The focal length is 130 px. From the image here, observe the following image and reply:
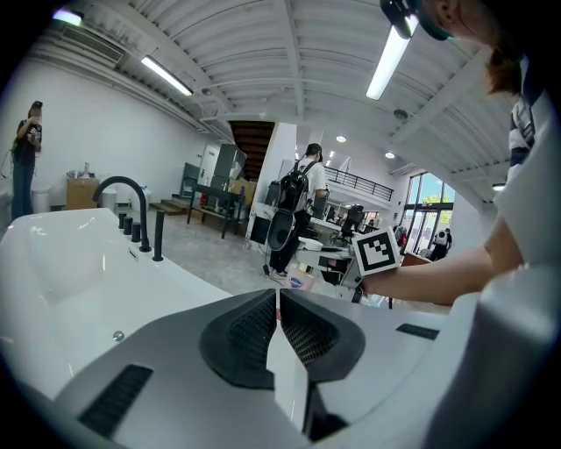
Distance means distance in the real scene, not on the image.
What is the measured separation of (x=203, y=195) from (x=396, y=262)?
384.7 centimetres

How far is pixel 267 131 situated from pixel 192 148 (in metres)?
2.459

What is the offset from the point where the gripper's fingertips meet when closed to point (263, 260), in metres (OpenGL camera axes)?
(-0.223, -0.497, -1.859)

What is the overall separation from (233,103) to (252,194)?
2229 millimetres

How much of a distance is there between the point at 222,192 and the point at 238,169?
116.5 centimetres

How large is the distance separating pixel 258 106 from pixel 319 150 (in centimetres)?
212.8

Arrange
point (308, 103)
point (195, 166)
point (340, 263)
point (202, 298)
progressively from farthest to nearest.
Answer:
point (195, 166) > point (308, 103) > point (202, 298) > point (340, 263)

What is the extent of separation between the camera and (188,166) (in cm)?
340.9

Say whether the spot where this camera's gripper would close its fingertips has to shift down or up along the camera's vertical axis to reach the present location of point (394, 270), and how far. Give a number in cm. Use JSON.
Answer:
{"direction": "down", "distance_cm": 2.7}

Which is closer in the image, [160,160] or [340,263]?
[340,263]

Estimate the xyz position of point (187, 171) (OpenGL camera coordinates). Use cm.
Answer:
(-275.8, 163.1, -343.8)

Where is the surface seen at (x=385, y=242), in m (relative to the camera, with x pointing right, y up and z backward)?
(0.170, -0.028, -0.175)

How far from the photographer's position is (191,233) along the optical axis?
2089mm

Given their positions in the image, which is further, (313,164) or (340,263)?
(313,164)

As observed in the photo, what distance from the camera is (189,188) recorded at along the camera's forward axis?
12.262ft

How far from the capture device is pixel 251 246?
7.248ft

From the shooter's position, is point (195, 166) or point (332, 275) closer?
point (332, 275)

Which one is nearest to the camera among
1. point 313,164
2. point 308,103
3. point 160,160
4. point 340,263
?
point 340,263

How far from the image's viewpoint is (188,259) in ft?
4.588

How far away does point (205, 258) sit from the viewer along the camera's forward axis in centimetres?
153.8

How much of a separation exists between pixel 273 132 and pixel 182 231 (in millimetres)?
2680

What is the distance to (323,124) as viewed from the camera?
2.145 m

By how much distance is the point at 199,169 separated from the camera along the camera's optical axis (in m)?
3.913

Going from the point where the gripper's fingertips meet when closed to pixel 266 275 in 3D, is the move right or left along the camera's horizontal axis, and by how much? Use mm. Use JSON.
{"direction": "left", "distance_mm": 151}

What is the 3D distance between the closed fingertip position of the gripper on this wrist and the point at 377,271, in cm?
16.4

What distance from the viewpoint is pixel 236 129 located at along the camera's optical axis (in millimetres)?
3150

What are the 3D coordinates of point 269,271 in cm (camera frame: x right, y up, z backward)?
(-10.7, -62.4, -171.2)
